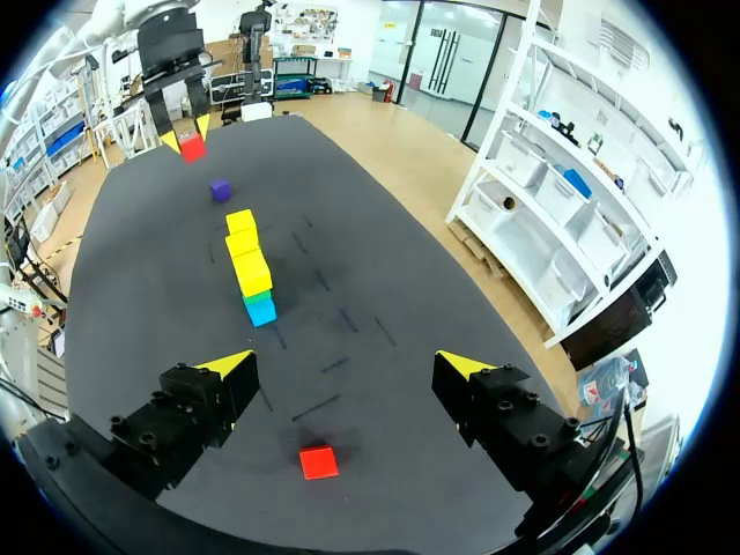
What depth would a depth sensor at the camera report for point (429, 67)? around 247.9 cm
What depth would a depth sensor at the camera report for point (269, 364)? around 24.7 cm
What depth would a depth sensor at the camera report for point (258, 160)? around 48.8 cm
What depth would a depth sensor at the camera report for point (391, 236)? around 39.8 cm
